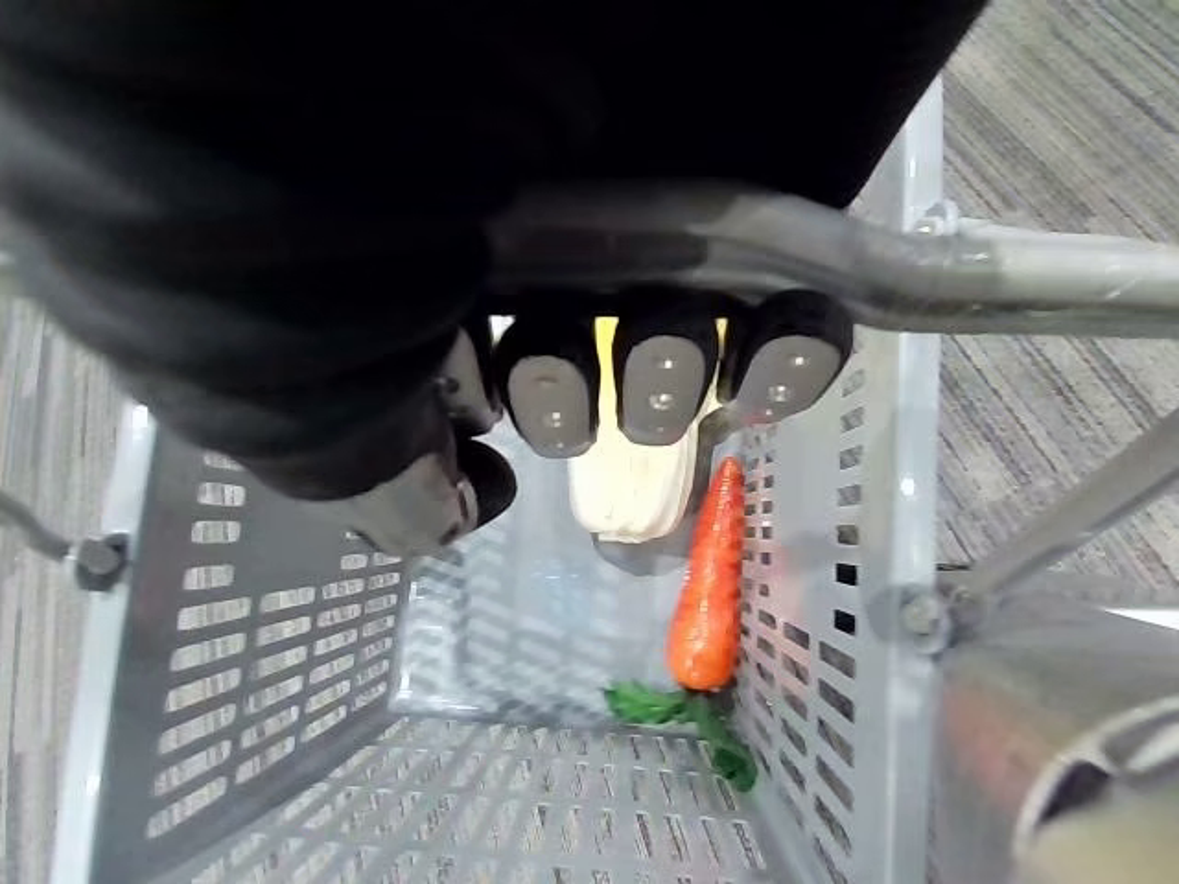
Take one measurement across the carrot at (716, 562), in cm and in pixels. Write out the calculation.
Real span: about 14.4 cm
Edges: (695, 690), (734, 457)
Apparent span = sqrt((734 - 695)^2 + (690 - 457)^2) = 236 px
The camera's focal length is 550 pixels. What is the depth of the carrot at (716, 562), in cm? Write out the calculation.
Depth = focal length * real span / apparent span = 550 * 14.4 / 236 = 33.6 cm
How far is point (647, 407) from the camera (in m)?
0.094
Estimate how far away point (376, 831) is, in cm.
23.3
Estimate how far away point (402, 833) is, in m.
0.232
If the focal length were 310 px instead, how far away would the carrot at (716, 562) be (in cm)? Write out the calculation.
Depth = focal length * real span / apparent span = 310 * 14.4 / 236 = 18.9 cm
